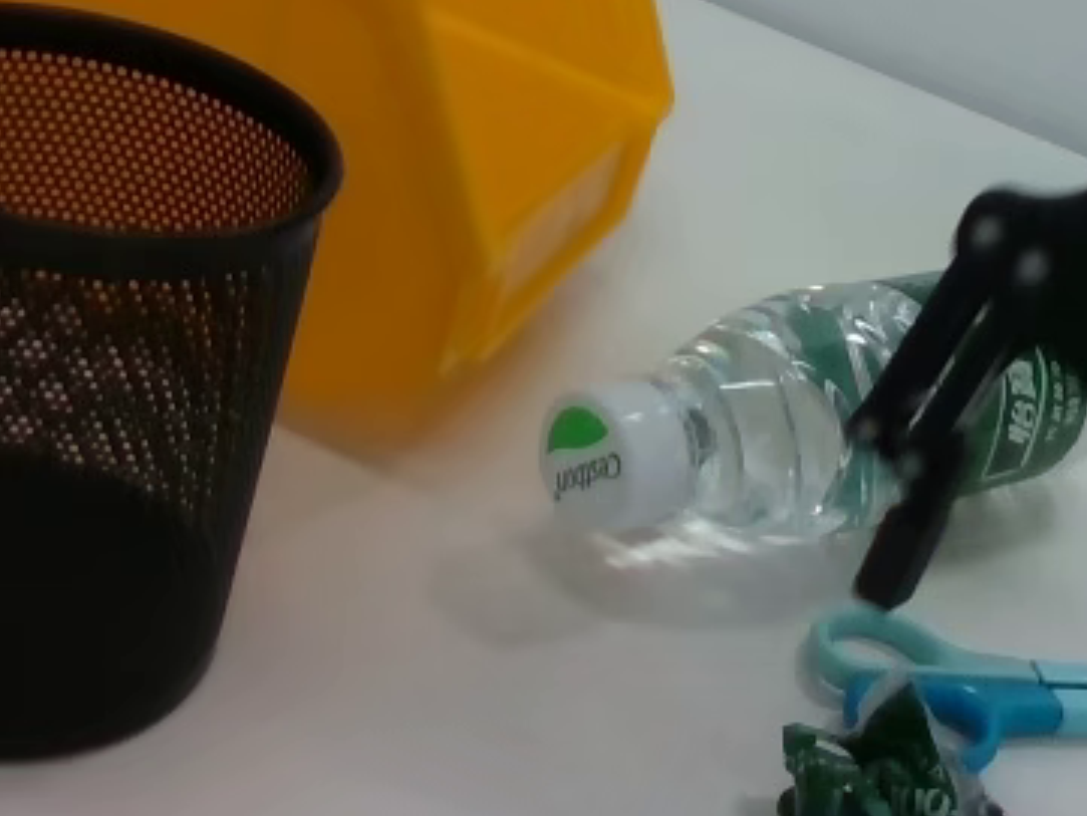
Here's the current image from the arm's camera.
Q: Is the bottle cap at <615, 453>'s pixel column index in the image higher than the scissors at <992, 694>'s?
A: no
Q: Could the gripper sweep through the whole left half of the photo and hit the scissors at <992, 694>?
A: no
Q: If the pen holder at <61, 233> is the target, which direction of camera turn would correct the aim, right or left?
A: left
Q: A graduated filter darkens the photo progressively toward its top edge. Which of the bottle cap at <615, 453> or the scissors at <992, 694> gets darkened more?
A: the bottle cap
